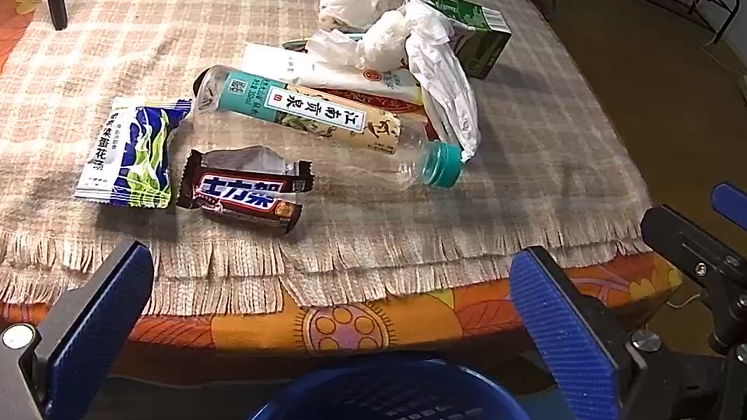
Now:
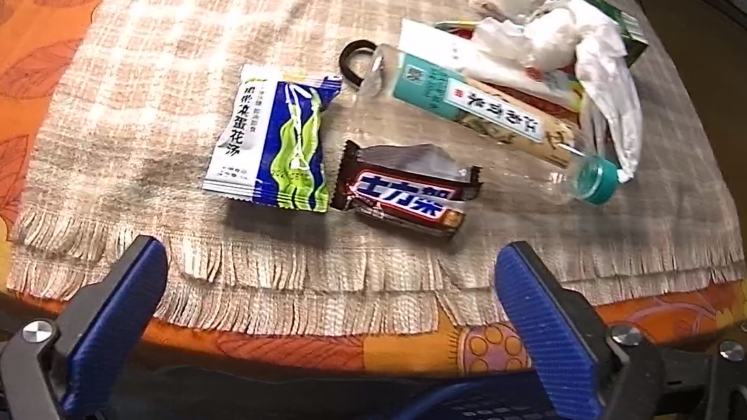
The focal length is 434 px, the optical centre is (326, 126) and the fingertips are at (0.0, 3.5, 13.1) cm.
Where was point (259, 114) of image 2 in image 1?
[119, 134]
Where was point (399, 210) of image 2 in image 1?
[236, 205]
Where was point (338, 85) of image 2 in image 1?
[188, 106]
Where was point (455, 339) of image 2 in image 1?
[300, 318]
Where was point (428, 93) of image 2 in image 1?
[249, 101]
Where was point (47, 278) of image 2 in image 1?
out of view
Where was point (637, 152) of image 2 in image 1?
[474, 131]
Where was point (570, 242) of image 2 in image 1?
[426, 227]
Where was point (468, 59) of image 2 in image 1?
[303, 69]
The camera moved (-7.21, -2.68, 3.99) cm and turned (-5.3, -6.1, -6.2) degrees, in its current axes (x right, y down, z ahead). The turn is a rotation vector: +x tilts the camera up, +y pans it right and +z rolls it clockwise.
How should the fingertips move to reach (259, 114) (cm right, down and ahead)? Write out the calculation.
In image 1: (119, 134)
Lens distortion: too large to triangulate
Estimated depth ≈ 24.3 cm
Right of the camera = (x - centre x) * depth / focal length = (259 - 326) * 24.3 / 434 = -3.8 cm
Down from the camera = (y - centre y) * depth / focal length = (114 - 126) * 24.3 / 434 = -0.7 cm
From the fingertips = (right, down, depth) - fingertips = (-3.8, -0.7, 24.3) - (0.0, 3.5, 13.1) = (-3.8, -4.2, 11.2) cm
Would the fingertips close on that exact spot? no
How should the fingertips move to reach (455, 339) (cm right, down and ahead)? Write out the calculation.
In image 1: (300, 318)
Lens distortion: too large to triangulate
Estimated depth ≈ 21.3 cm
Right of the camera ≈ 7.2 cm
Down from the camera ≈ 11.9 cm
From the fingertips = (right, down, depth) - fingertips = (7.2, 11.9, 21.3) - (0.0, 3.5, 13.1) = (7.2, 8.4, 8.2) cm
Would the fingertips close on that exact spot? no
